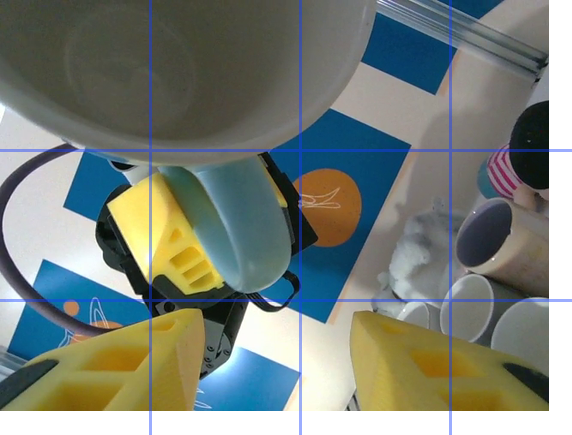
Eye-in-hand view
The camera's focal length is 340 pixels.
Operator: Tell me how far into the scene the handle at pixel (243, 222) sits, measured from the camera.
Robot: roughly 8.0 cm
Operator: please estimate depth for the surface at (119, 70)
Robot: roughly 13.2 cm
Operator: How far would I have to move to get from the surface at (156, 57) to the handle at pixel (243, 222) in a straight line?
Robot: roughly 9.5 cm
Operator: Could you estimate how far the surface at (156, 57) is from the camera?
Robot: roughly 13.6 cm
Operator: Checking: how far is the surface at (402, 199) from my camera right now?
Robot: roughly 68.7 cm
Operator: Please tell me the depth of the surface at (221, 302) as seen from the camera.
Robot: roughly 27.4 cm
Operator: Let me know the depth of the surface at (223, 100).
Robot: roughly 11.9 cm
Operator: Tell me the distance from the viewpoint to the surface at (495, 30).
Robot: roughly 62.6 cm
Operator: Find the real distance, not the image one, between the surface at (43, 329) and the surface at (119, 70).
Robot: roughly 82.3 cm
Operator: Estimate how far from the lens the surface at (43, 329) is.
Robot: roughly 73.9 cm
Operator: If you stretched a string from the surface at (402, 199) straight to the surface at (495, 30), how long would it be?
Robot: roughly 35.8 cm
